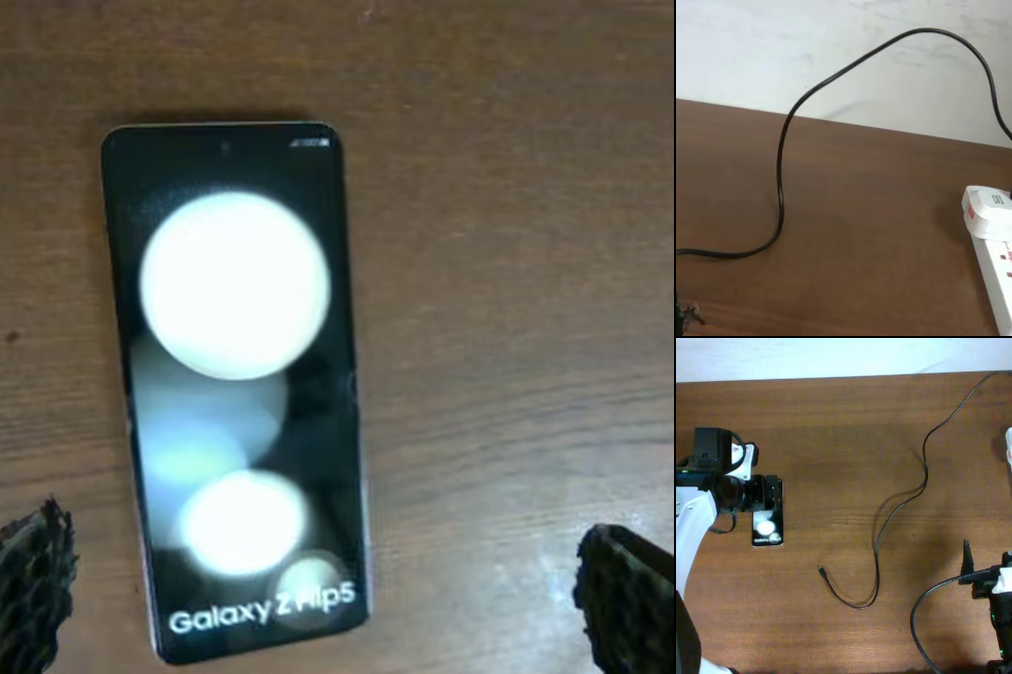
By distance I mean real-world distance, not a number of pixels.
Distance of the spot at (857,3) relative to the spot at (819,122)? Tell me briefly.

It comes to 7.4 inches.

i need the depth for the spot at (904,200)
Tell me briefly.

About 17.6 inches.

need distance the spot at (858,163) to the spot at (718,70)
Tell me briefly.

Somewhere around 10.9 inches.

Which one is closer up, the spot at (944,0) or the spot at (1001,232)? Tell me briefly.

The spot at (1001,232), I think.

How far back from the lens is the spot at (857,3)? Tell me briefly.

That's 20.9 inches.

